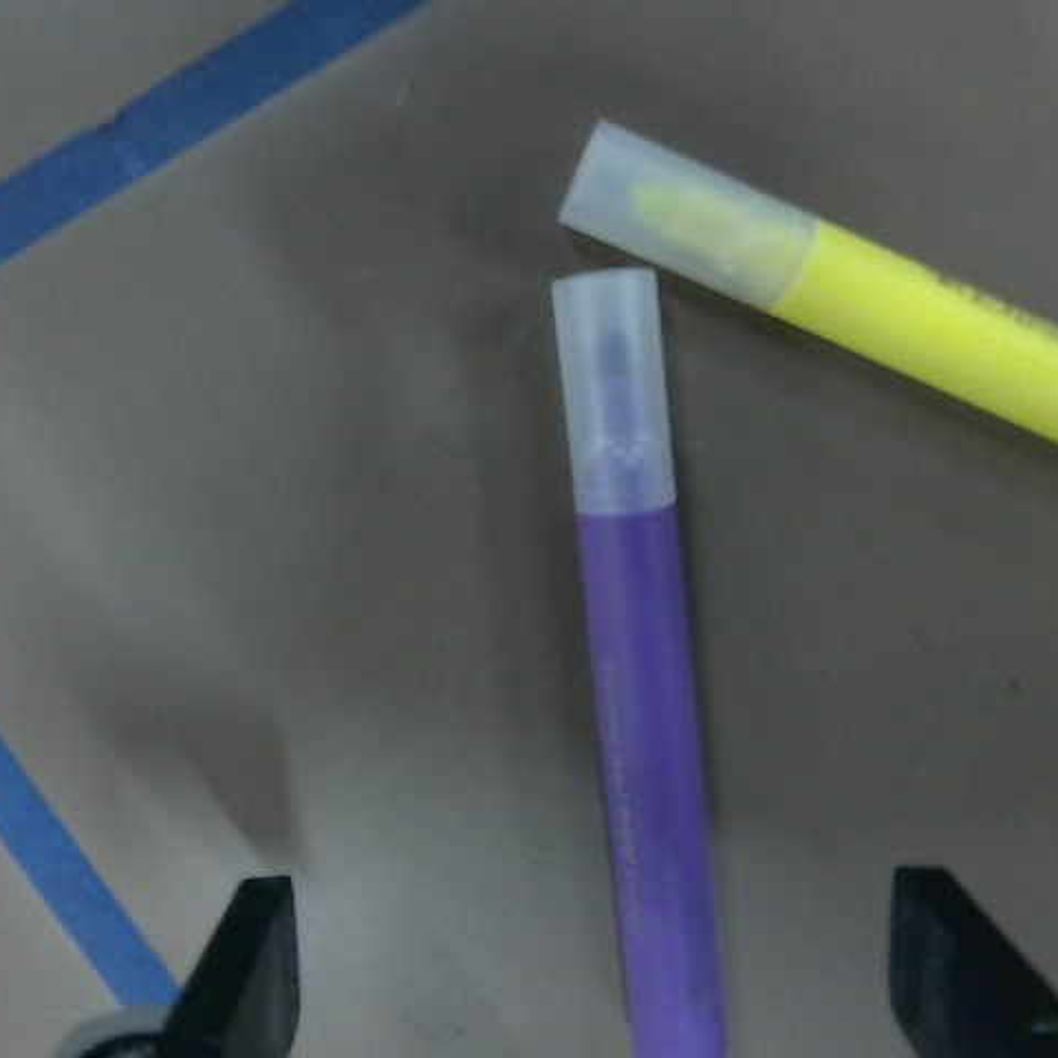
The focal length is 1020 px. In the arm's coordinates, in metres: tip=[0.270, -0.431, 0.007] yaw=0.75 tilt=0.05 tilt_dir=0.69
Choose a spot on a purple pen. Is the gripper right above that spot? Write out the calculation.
Purple pen: pixel (646, 728)
Where the gripper would land: (579, 867)
Error right in the picture ~ 0.010 m
Error up in the picture ~ 0.027 m
Picture right, in the arm's axes = (cos(yaw), sin(yaw)) = (cos(0.75), sin(0.75)) = (0.732, 0.682)
Picture up, in the arm's axes = (-sin(yaw), cos(yaw)) = (-0.682, 0.732)
Move = error right * picture right + error up * picture up = 0.010 * (0.732, 0.682) + 0.027 * (-0.682, 0.732) = (-0.011, 0.027) m
Goal = tip + move = (0.270, -0.431) + (-0.011, 0.027) = (0.259, -0.404) m
Distance to move = sqrt((-0.011)**2 + 0.027**2) = 0.029 m
Lined up (within 0.02 m)? 0.029 >= 0.02, so no
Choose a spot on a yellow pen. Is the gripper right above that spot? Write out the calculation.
Yellow pen: pixel (946, 329)
Where the gripper would land: (579, 867)
Error right in the picture ~ 0.054 m
Error up in the picture ~ 0.087 m
Picture right, in the arm's axes = (cos(yaw), sin(yaw)) = (cos(0.75), sin(0.75)) = (0.732, 0.682)
Picture up, in the arm's axes = (-sin(yaw), cos(yaw)) = (-0.682, 0.732)
Move = error right * picture right + error up * picture up = 0.054 * (0.732, 0.682) + 0.087 * (-0.682, 0.732) = (-0.020, 0.101) m
Goal = tip + move = (0.270, -0.431) + (-0.020, 0.101) = (0.250, -0.330) m
Distance to move = sqrt((-0.020)**2 + 0.101**2) = 0.103 m
Lined up (within 0.02 m)? 0.103 >= 0.02, so no
